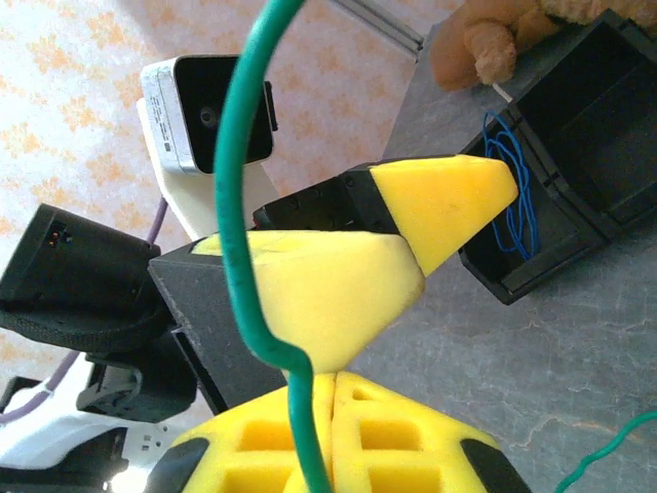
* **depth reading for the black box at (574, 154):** 17.5 in
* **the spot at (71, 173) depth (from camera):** 26.4 in
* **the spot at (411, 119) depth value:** 30.0 in
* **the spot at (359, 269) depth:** 3.5 in
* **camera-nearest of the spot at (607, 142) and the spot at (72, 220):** the spot at (72, 220)
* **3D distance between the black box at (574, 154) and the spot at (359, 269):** 17.9 in
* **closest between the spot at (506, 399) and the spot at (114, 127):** the spot at (506, 399)
